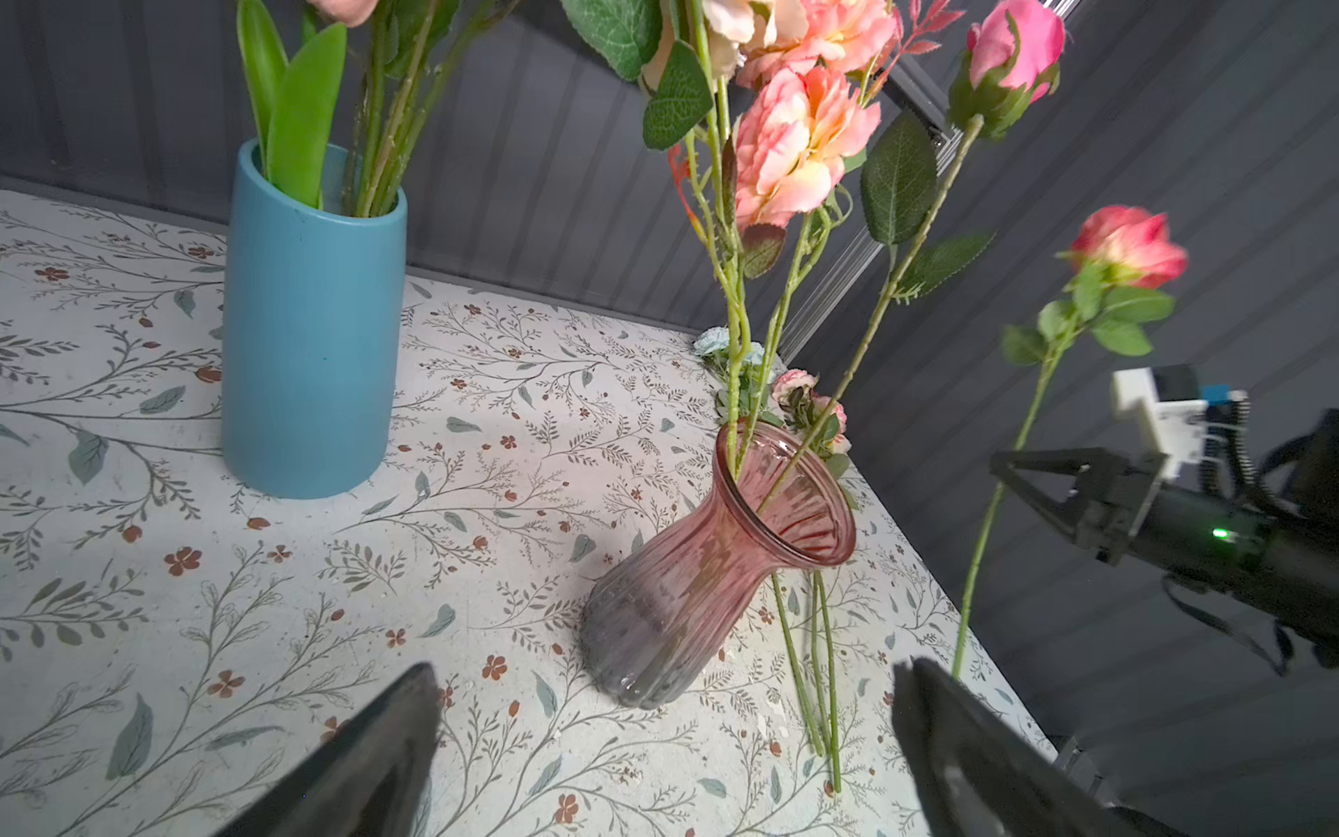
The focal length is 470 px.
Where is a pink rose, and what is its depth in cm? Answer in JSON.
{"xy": [806, 123], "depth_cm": 20.7}
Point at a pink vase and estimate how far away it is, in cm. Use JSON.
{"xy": [667, 605], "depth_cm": 30.7}
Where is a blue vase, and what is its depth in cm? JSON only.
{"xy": [314, 283], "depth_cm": 23.9}
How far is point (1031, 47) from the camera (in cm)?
21.6
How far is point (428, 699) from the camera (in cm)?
9.0
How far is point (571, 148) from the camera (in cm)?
57.0
